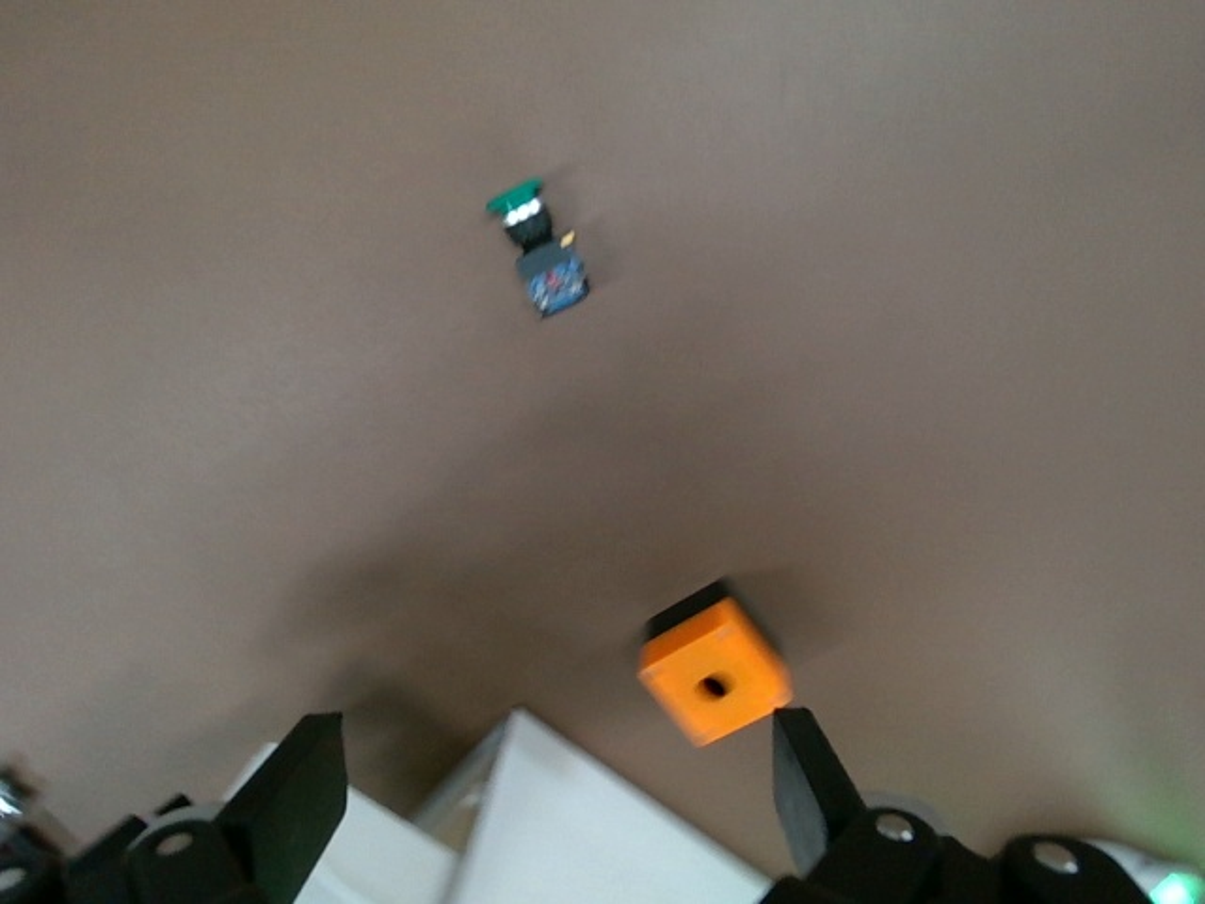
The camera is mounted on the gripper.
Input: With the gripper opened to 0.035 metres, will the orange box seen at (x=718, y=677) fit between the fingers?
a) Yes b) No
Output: b
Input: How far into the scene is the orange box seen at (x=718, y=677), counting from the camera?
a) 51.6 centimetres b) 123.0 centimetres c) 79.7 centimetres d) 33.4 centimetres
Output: a
